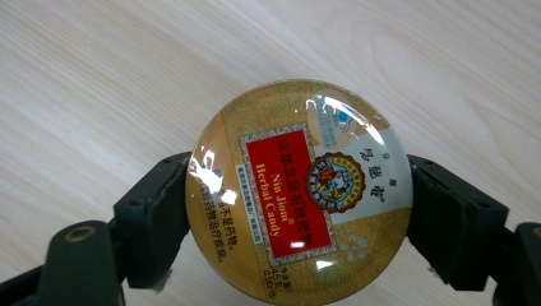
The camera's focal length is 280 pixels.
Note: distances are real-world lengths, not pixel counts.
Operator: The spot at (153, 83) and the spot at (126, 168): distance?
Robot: approximately 0.050 meters
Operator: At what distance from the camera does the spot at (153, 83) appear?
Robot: approximately 0.155 meters
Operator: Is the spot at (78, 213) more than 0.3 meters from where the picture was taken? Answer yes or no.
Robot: no
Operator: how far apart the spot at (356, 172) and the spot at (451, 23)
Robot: approximately 0.157 meters
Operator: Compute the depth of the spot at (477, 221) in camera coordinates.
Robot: approximately 0.060 meters
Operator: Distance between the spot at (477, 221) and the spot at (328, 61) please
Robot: approximately 0.124 meters
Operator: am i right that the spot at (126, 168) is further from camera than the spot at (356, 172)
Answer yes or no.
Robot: yes
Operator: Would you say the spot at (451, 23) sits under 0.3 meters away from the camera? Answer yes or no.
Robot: yes
